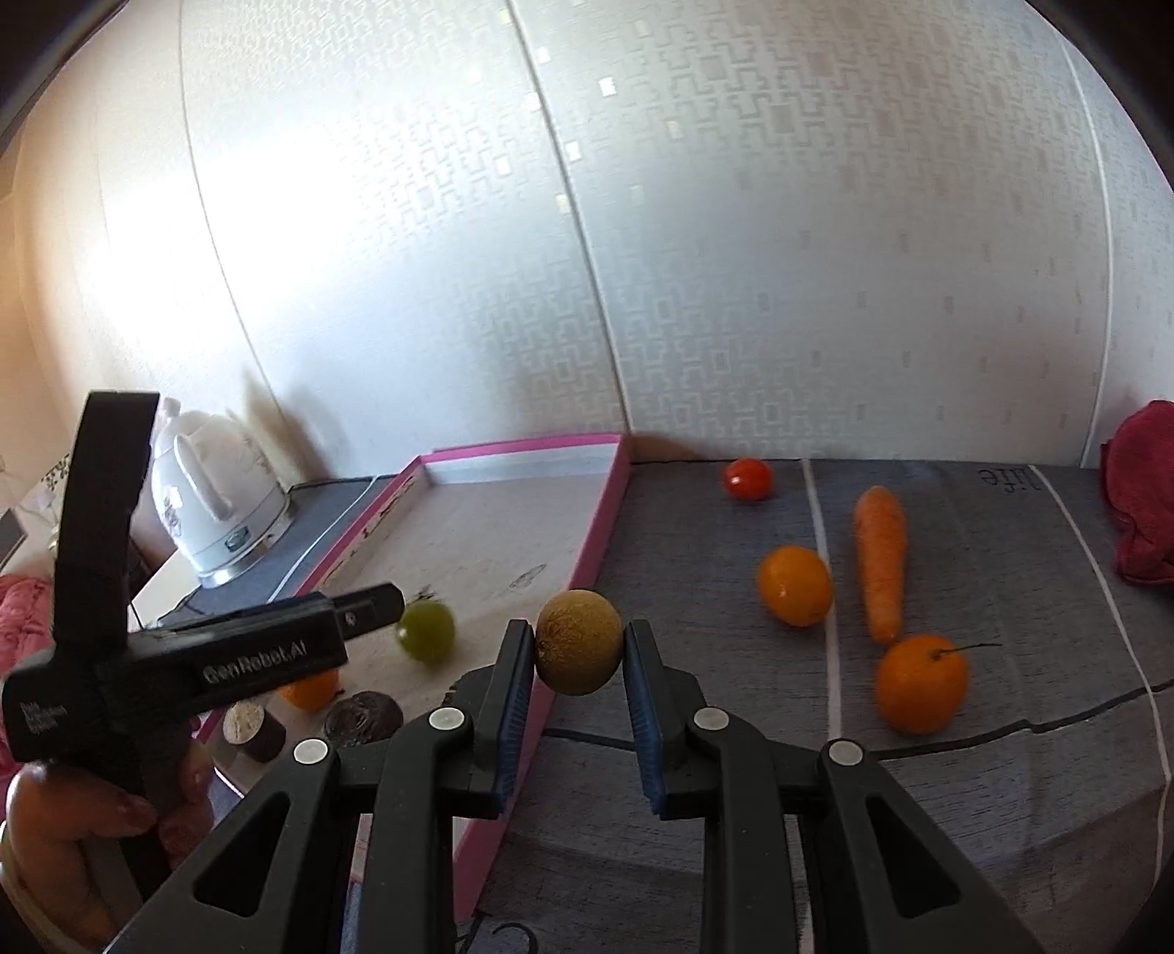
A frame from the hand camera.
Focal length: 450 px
**Question:** If a vertical crop line were drawn between the small brown round fruit at (580, 630) and the carrot, which side, left or right, should you keep to retain the carrot?
**Answer:** right

**Question:** Starting at the carrot in the picture, which direction, left or right, leads horizontally to the small brown round fruit at (580, 630)?
**Answer:** left

**Question:** First claim: the red tomato at (748, 478) is not nearer the camera than the small brown round fruit at (580, 630). Second claim: the small brown round fruit at (580, 630) is not nearer the camera than the red tomato at (748, 478). Which is mistaken, the second claim or the first claim?
**Answer:** the second claim

